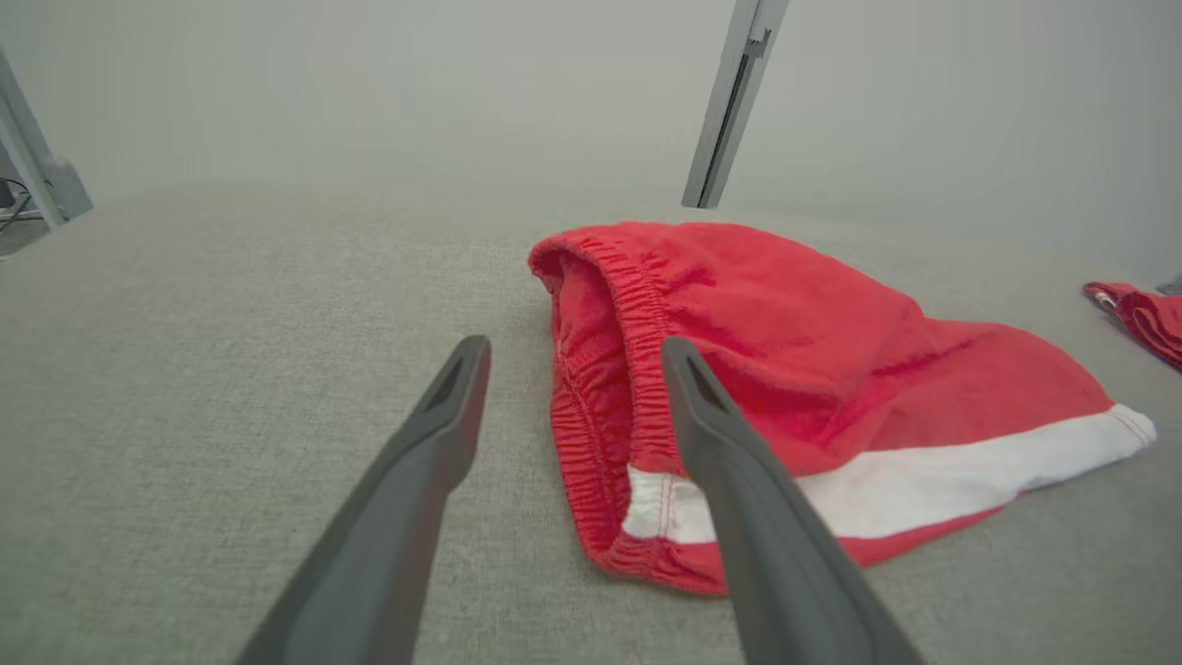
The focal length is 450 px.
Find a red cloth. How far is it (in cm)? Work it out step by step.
Pixel: (921, 414)
Endpoints: (829, 257), (871, 562)
Size in pixels = √((871 − 829)² + (562 − 257)²) = 308 px
Real size ≈ 14.2 cm
Distance from the camera = focal length × real size ÷ size in pixels = 450 × 14.2 ÷ 308 = 20.7 cm
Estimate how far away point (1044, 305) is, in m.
0.349
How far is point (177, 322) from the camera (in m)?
0.224
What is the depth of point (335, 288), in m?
0.257
